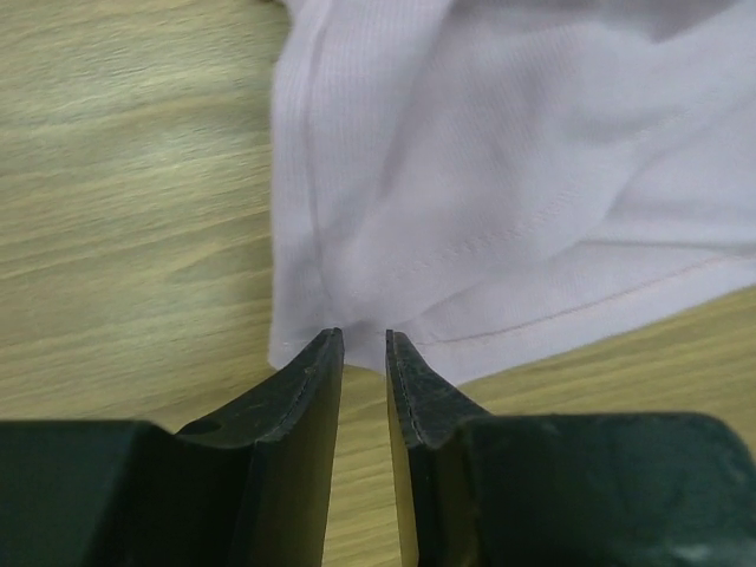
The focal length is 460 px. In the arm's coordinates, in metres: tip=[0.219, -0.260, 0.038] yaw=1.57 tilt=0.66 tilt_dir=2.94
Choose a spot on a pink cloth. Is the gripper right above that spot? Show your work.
Pink cloth: at (515, 180)
Going straight down, the gripper lands at: (356, 321)
Offset right in the image ≈ 0.054 m
Offset up in the image ≈ 0.050 m
Image right, in the arm's axes = (cos(yaw), sin(yaw)) = (cos(1.57), sin(1.57)) = (0.001, 1.000)
Image up, in the arm's axes = (-sin(yaw), cos(yaw)) = (-1.000, 0.001)
Move = offset right × image right + offset up × image up = 0.054 × (0.001, 1.000) + 0.050 × (-1.000, 0.001) = (-0.050, 0.054) m
New position = tip + move = (0.219, -0.260) + (-0.050, 0.054) = (0.169, -0.206) m
Distance to move = √((-0.050)² + 0.054²) = 0.074 m
Lined up (within 0.02 m)? 0.074 ≥ 0.02, so no
